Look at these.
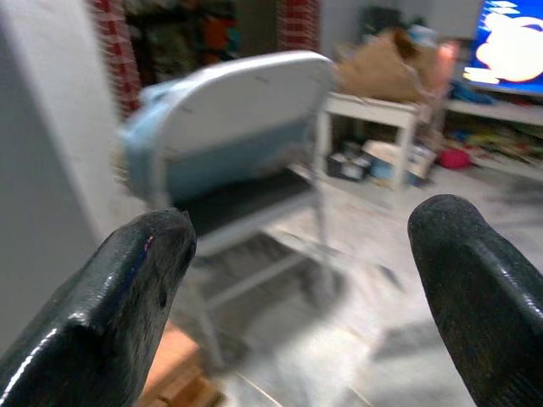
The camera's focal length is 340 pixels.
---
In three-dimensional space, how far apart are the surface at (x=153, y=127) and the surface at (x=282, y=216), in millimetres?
About 384 millimeters.

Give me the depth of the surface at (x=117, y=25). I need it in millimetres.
About 896 millimeters.

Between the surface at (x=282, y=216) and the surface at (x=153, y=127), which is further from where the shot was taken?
The surface at (x=282, y=216).

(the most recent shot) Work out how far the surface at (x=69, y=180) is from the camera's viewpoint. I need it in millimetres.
About 519 millimeters.

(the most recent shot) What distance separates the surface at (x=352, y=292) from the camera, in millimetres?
About 1086 millimeters.

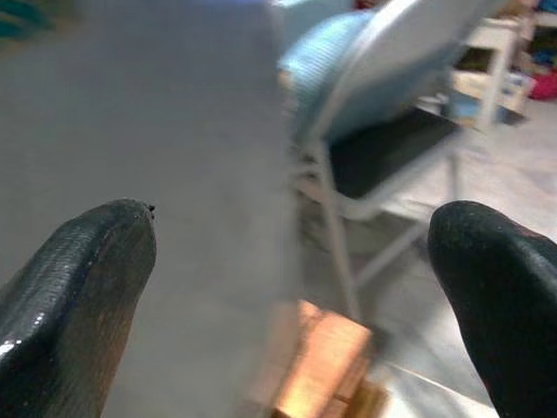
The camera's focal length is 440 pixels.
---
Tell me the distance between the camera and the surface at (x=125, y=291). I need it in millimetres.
About 83 millimeters.

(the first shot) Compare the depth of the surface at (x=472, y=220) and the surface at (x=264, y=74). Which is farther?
The surface at (x=264, y=74).

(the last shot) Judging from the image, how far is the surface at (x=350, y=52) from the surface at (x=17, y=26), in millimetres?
About 453 millimeters.

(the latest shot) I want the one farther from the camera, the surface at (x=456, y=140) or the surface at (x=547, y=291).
The surface at (x=456, y=140).

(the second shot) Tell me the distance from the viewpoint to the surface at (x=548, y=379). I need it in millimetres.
About 67 millimeters.

